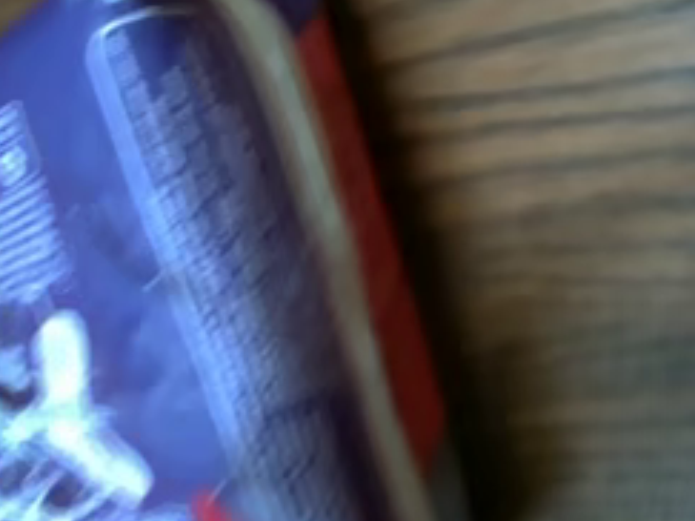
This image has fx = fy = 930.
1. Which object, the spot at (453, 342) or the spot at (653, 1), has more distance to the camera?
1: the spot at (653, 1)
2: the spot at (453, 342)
2
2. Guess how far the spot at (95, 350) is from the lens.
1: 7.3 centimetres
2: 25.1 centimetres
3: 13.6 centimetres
3
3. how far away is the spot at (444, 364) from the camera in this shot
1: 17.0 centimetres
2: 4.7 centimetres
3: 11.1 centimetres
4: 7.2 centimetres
1
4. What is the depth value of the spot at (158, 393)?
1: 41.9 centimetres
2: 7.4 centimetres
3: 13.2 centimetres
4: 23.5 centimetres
3
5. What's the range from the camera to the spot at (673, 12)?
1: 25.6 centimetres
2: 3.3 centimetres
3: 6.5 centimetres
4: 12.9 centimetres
4
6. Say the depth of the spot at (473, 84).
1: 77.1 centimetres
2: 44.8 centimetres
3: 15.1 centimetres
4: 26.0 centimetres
3
